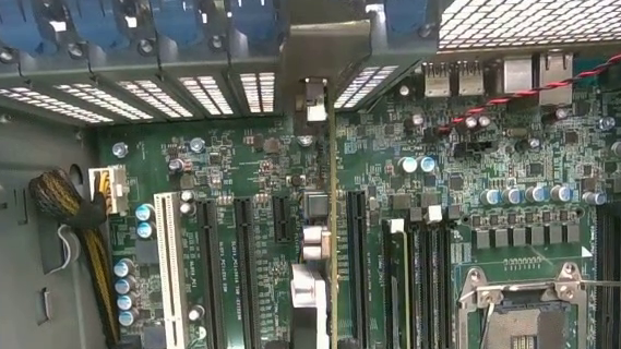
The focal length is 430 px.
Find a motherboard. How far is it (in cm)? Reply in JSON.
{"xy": [470, 239], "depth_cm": 24.2}
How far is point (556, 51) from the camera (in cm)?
20.6
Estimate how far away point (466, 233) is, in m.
0.242
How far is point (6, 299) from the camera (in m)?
0.155
